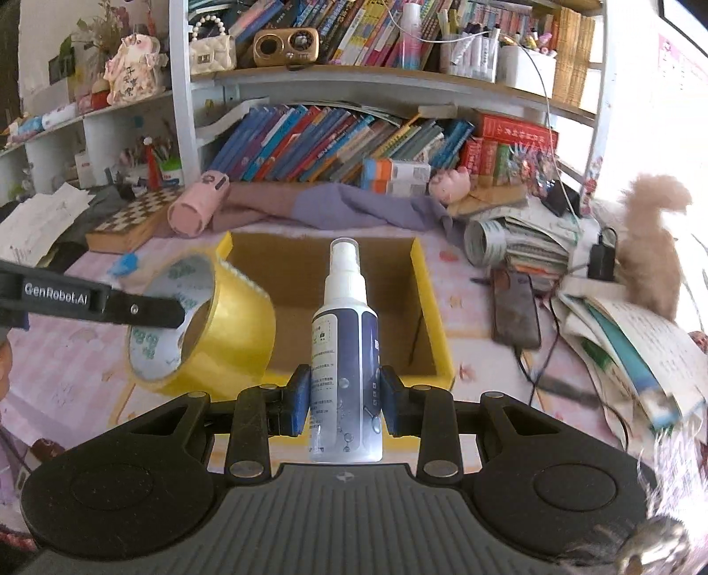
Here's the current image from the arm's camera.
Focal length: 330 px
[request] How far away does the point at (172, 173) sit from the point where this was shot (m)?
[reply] 0.767 m
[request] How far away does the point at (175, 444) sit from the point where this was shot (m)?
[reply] 0.060 m
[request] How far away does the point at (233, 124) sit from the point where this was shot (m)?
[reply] 0.702 m
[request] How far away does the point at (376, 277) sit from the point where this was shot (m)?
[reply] 0.440 m
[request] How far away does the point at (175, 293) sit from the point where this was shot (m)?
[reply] 0.191 m
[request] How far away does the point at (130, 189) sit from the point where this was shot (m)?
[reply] 0.766 m
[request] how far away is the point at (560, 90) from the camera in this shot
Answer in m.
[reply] 0.516 m
